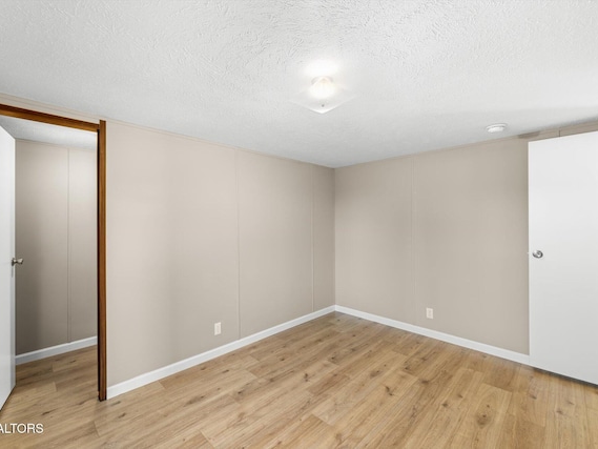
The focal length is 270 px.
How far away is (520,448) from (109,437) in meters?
2.68

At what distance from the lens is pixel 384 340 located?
340 centimetres

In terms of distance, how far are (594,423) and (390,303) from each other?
2027 millimetres

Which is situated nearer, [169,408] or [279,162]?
[169,408]

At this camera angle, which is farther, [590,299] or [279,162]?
[279,162]

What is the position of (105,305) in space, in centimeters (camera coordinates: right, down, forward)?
(-161, 67, 216)

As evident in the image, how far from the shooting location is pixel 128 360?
2285 mm

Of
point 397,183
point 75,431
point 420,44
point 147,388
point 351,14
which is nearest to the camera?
point 351,14

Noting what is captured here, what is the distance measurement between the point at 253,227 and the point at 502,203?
110 inches

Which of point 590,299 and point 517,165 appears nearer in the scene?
point 590,299

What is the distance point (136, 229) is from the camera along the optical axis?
235 cm

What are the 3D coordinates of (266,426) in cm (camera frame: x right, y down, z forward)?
(-24, 144, 192)

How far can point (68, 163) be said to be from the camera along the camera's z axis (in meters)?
3.00

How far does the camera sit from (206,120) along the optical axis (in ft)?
7.56

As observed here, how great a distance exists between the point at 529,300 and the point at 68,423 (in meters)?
4.12

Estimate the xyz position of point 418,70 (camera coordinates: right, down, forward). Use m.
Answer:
(0.69, -0.89, 1.61)

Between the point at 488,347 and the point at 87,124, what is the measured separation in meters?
4.49

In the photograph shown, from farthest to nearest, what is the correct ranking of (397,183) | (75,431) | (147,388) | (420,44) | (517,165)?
(397,183), (517,165), (147,388), (75,431), (420,44)

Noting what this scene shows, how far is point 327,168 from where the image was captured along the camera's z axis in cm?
441

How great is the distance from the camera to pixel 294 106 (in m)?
2.08

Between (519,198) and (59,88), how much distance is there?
162 inches

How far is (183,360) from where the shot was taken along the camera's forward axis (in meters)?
2.64

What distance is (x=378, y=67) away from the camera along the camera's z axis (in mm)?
1556
